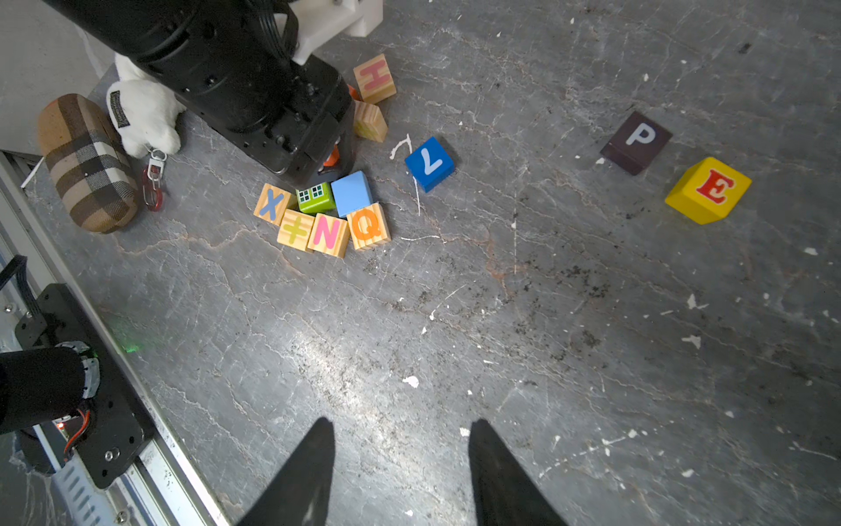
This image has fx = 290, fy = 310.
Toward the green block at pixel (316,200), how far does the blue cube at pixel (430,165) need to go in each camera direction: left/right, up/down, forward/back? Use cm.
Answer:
Left 9.5cm, down 2.3cm, forward 1.3cm
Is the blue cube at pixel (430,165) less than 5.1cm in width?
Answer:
Yep
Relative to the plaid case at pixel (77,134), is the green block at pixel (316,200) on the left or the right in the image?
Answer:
Right
